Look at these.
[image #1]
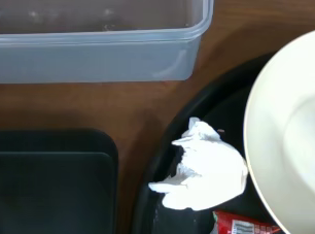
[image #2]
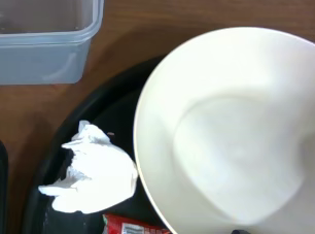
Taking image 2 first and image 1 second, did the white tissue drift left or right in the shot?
right
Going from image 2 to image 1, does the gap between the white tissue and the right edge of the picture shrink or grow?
shrink
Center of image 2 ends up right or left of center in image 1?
right
